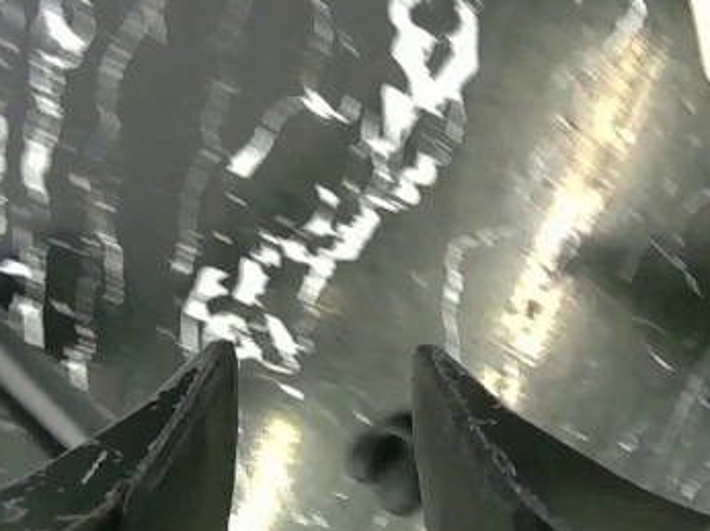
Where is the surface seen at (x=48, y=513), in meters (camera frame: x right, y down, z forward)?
(-0.028, 0.023, 0.073)

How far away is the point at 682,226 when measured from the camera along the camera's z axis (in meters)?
0.168

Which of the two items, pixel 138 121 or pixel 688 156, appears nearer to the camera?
pixel 688 156

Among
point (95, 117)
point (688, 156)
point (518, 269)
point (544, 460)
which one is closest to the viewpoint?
point (544, 460)

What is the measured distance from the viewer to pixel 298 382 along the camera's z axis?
0.802 feet

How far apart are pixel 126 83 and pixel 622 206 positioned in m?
0.177

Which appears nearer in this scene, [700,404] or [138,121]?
[700,404]

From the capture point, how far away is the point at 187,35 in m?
0.252

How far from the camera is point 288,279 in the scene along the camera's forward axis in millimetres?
241

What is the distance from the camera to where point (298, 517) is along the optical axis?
0.253 metres

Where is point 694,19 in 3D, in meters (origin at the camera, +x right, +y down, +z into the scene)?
(0.068, -0.049, 0.161)

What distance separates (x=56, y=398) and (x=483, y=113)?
0.784ft

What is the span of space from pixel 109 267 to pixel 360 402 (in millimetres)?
120

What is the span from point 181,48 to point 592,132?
139mm

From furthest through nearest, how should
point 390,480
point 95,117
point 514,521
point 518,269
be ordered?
1. point 95,117
2. point 390,480
3. point 518,269
4. point 514,521

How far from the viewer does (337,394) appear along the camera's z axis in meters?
0.235

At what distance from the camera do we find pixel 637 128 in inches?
6.73

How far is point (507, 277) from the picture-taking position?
0.641 ft

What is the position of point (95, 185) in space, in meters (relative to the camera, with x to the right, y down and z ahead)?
(-0.096, -0.030, 0.295)

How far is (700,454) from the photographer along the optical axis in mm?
173

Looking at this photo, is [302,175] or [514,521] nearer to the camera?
[514,521]

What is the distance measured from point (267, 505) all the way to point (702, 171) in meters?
0.169

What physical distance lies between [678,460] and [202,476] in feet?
0.379
